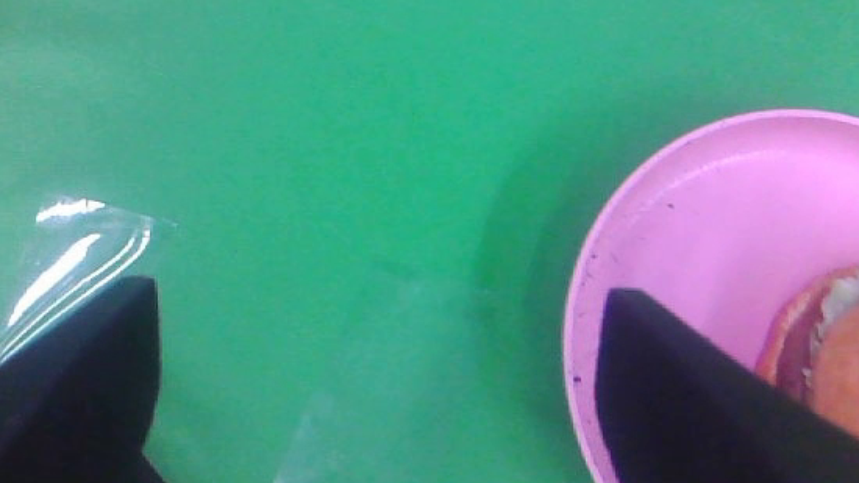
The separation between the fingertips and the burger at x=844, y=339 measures 0.222 meters.
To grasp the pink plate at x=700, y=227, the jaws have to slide right.
